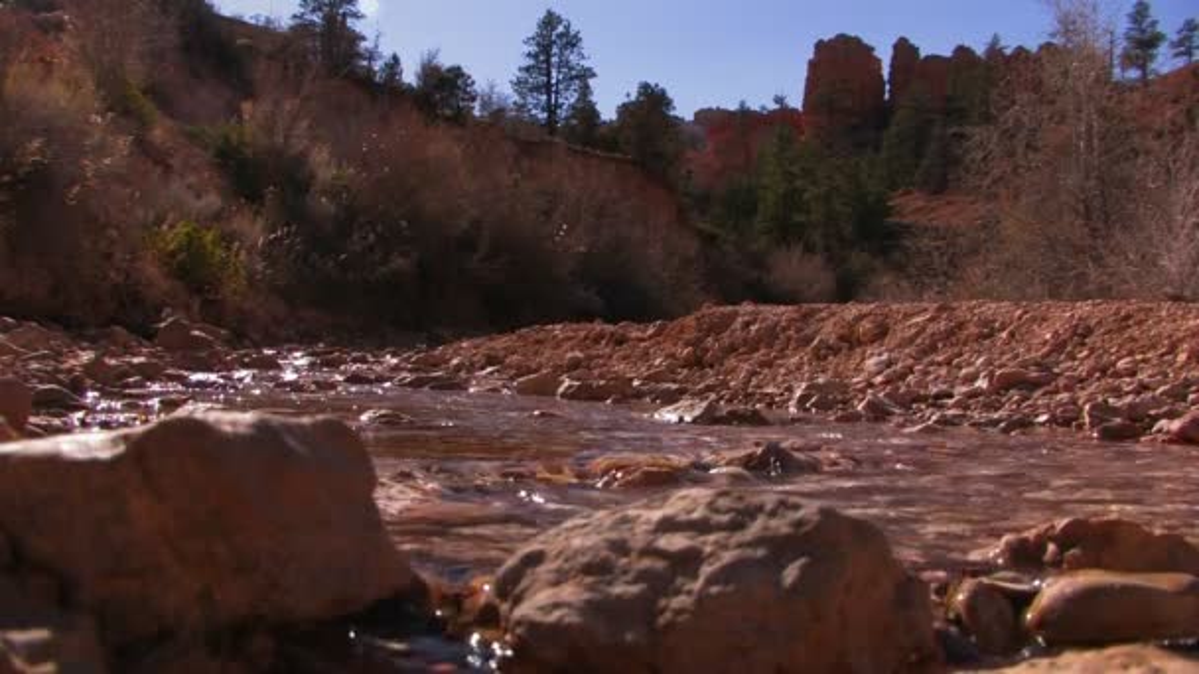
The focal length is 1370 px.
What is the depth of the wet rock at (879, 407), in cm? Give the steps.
Endpoints: (864, 397), (899, 414)
Real size ~ 24.3 cm
Size in pixels = sqrt((899 - 864)**2 + (414 - 397)**2) = 39 px
Distance from the camera = focal length * real size / size in pixels = 1370 * 24.3 / 39 = 853.6 cm
